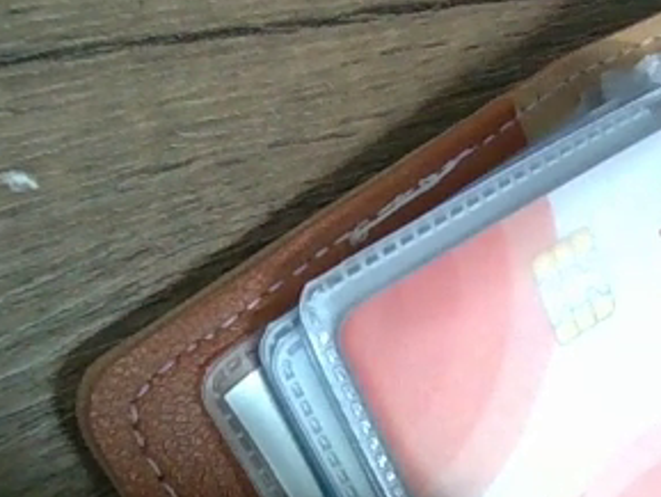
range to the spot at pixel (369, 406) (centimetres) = 8.6
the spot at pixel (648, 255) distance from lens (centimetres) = 9.9
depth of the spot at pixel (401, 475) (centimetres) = 8.9
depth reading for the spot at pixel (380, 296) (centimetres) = 8.6
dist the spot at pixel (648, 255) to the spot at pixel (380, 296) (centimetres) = 3.4
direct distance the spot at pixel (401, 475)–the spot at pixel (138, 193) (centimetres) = 3.7
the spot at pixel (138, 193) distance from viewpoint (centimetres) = 8.2
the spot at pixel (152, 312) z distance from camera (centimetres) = 8.2
